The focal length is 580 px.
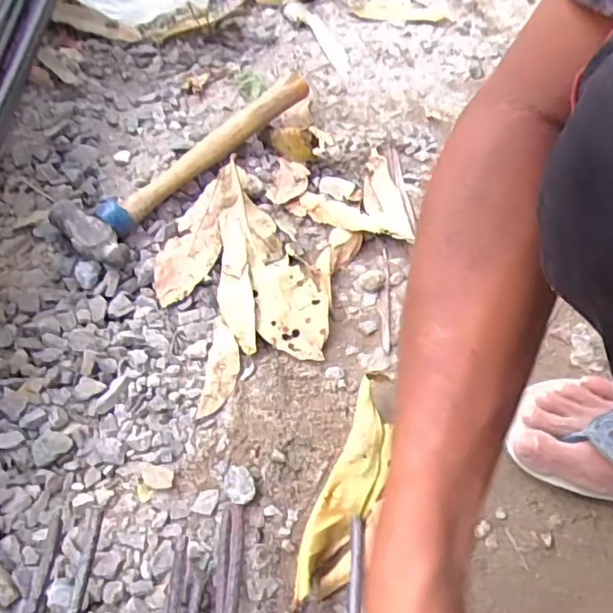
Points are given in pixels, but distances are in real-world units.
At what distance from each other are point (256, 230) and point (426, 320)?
1.278 feet

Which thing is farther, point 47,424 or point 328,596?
point 47,424

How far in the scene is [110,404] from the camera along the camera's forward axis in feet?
1.652

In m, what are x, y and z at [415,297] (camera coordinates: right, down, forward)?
(0.052, -0.004, 0.274)

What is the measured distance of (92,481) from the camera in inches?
18.33

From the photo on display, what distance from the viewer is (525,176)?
26.1 cm

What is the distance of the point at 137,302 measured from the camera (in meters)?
0.580

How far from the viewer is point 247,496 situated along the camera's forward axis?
1.475 feet

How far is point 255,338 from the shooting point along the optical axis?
1.763ft

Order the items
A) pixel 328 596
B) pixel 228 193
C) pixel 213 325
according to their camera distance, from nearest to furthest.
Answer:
1. pixel 328 596
2. pixel 213 325
3. pixel 228 193

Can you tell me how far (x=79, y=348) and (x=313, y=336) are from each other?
21.4cm

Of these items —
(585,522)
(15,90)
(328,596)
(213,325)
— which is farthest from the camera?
(15,90)

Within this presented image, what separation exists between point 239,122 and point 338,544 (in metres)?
0.472

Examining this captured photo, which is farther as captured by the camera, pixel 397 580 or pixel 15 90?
pixel 15 90

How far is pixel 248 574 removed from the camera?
0.427 metres

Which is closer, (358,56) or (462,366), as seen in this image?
(462,366)

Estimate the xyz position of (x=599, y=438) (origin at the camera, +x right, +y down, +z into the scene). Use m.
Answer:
(0.235, 0.106, 0.467)

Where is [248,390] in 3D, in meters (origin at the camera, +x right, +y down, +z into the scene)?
(-0.052, 0.075, 0.516)

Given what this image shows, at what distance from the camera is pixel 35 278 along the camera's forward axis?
0.585 meters

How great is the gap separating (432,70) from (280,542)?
0.718m

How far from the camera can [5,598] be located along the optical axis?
398 mm

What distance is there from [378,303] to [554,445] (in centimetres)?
21.5

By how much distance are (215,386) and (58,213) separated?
253 millimetres
